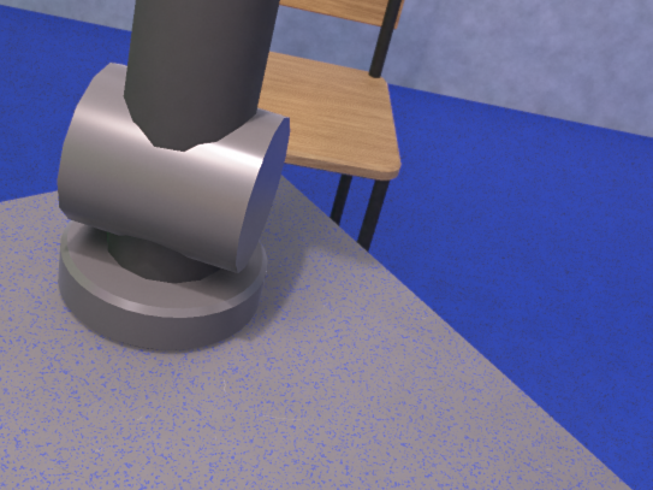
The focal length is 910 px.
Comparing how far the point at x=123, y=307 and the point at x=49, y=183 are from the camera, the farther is the point at x=49, y=183.
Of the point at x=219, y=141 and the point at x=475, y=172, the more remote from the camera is the point at x=475, y=172.
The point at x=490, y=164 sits 109.7 in from the camera.
